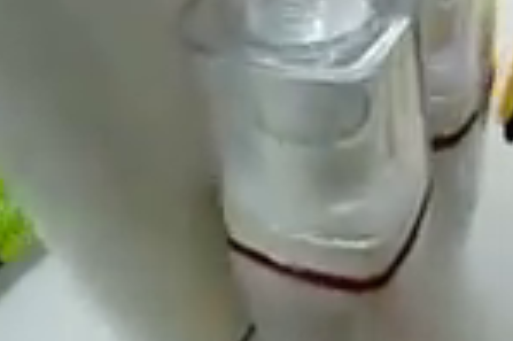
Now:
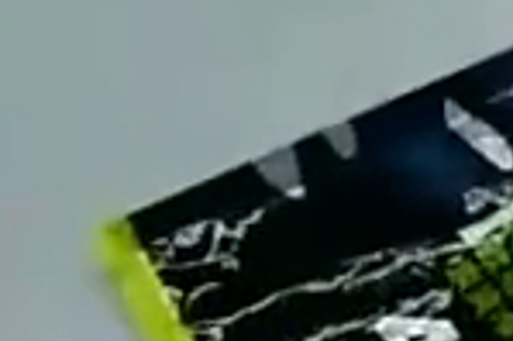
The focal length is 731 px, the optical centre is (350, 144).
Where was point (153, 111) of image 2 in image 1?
out of view
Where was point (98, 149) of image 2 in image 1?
out of view
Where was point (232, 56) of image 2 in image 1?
out of view
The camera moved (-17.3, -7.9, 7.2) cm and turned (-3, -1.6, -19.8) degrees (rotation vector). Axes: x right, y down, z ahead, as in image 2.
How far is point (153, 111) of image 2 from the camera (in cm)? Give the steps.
Match in image 1: out of view, so can't triangulate
Depth ~ 17.1 cm
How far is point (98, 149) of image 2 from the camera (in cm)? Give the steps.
Match in image 1: out of view, so can't triangulate
Depth ~ 16.2 cm
